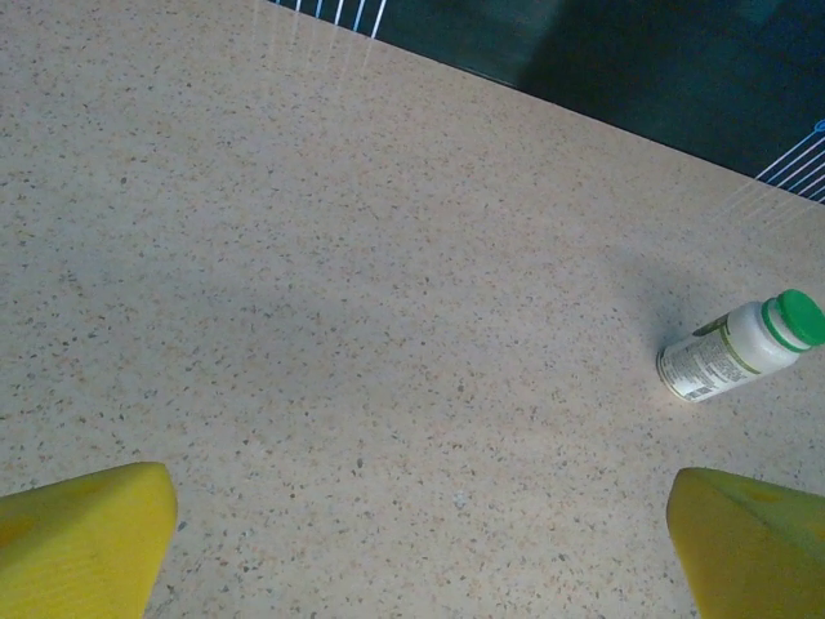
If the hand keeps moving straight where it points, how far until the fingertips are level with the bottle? 8.8 inches along the approach axis.
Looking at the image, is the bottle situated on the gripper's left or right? Confirmed: right.
